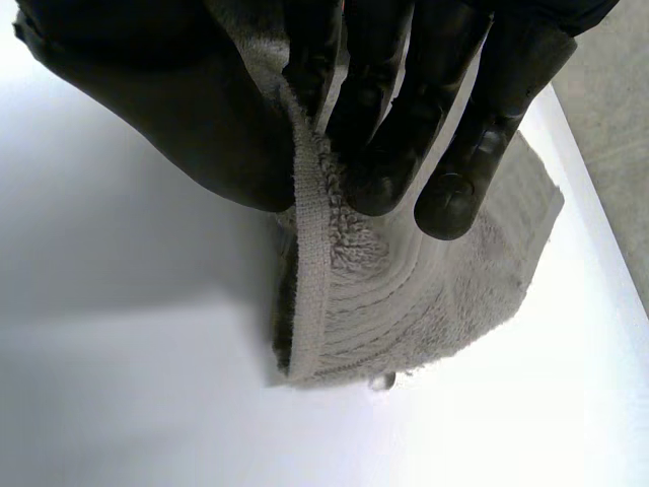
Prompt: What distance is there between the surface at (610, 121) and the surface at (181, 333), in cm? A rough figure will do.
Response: approximately 70 cm

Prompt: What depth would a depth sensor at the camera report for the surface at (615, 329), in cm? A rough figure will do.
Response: approximately 45 cm

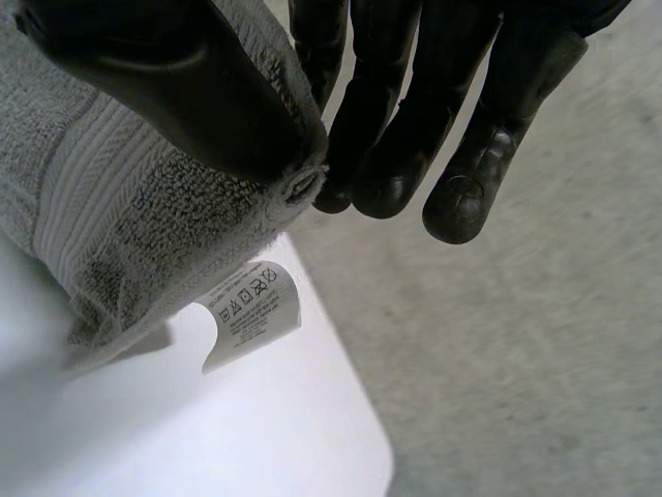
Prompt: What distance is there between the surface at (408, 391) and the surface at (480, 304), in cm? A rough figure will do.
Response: approximately 20 cm

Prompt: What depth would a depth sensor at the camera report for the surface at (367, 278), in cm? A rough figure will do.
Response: approximately 71 cm

